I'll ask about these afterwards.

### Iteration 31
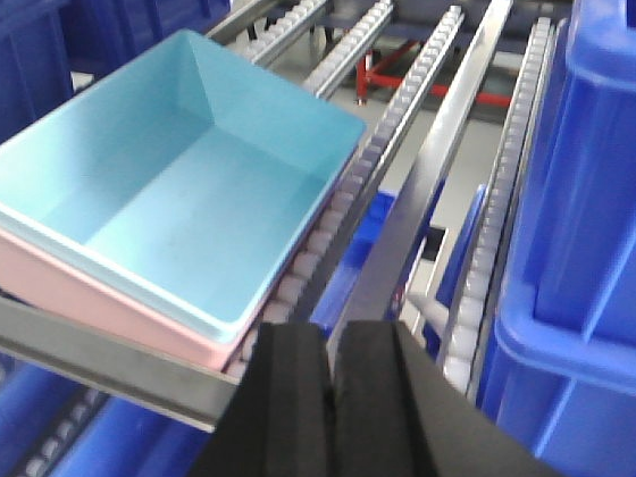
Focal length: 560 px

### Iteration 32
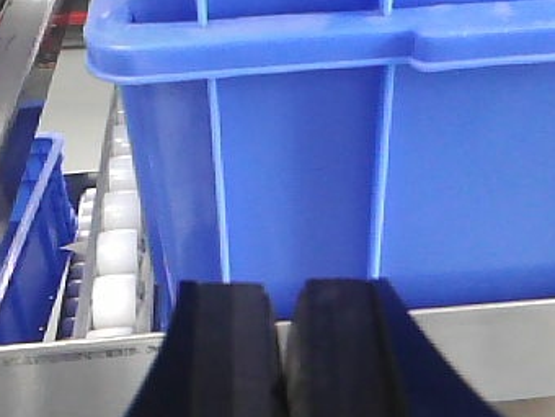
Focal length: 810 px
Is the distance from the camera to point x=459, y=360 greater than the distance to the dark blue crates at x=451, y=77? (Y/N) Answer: Y.
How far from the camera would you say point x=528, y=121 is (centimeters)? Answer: 33 cm.
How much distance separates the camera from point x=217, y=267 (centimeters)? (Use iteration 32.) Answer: 37 cm.
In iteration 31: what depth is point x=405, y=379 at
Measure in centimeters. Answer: 10 cm.
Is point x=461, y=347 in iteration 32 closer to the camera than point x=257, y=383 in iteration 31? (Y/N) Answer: N.
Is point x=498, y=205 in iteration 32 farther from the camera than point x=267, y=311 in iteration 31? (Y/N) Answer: N.
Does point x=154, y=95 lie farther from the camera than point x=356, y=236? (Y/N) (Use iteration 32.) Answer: N.
